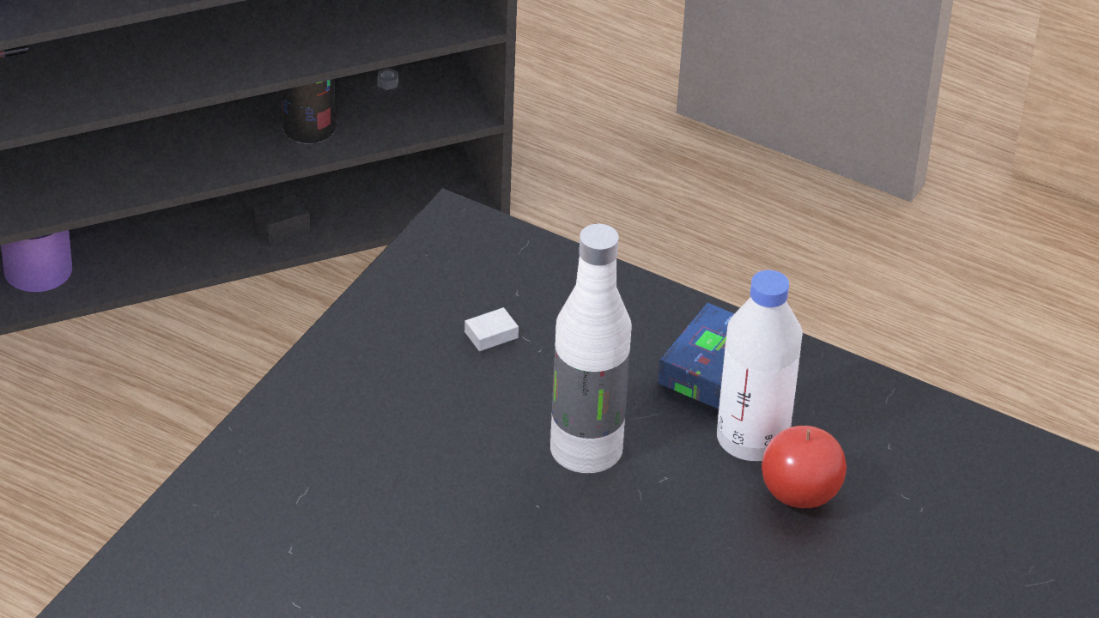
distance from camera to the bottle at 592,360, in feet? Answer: Looks like 7.8 ft.
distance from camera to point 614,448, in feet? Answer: Looks like 8.1 ft.
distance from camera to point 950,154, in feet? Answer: Looks like 13.3 ft.
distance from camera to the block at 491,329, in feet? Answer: Looks like 8.4 ft.
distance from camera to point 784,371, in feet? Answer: Looks like 7.9 ft.
